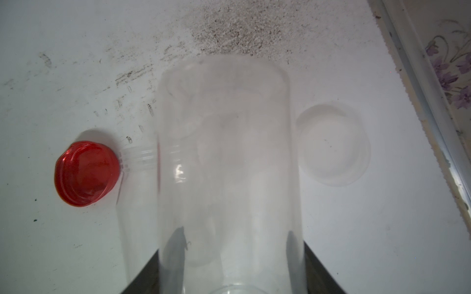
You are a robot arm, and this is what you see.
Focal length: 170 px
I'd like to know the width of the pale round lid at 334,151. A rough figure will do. 7 cm
